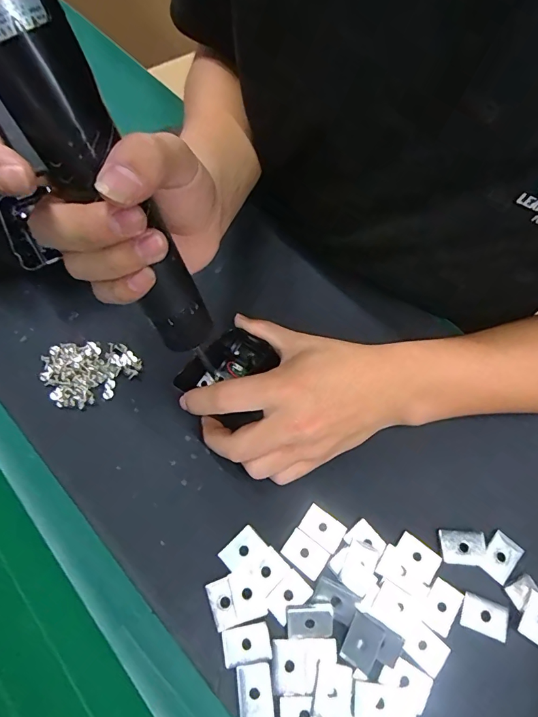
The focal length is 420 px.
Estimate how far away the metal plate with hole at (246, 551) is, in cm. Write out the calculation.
Edge pixels: (259, 536), (228, 569)
Real size ≈ 3.0 cm
Size in the image = √((259 - 228)² + (569 - 536)²) = 45 px
Distance = focal length · real size / size in the image = 420 · 3.0 / 45 = 28.0 cm
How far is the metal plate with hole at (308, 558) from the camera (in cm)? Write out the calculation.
Edge pixels: (287, 540), (323, 569)
Real size ≈ 3.0 cm
Size in the image = √((323 - 287)² + (569 - 540)²) = 46 px
Distance = focal length · real size / size in the image = 420 · 3.0 / 46 = 27.4 cm
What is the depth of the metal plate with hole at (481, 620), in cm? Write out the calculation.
Edge pixels: (462, 607), (508, 626)
Real size ≈ 3.1 cm
Size in the image = √((508 - 462)² + (626 - 607)²) = 50 px
Distance = focal length · real size / size in the image = 420 · 3.1 / 50 = 26.0 cm
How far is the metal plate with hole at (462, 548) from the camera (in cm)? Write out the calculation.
Edge pixels: (440, 547), (485, 547)
Real size ≈ 3.0 cm
Size in the image = 485 - 440 = 45 px
Distance = focal length · real size / size in the image = 420 · 3.0 / 45 = 28.0 cm
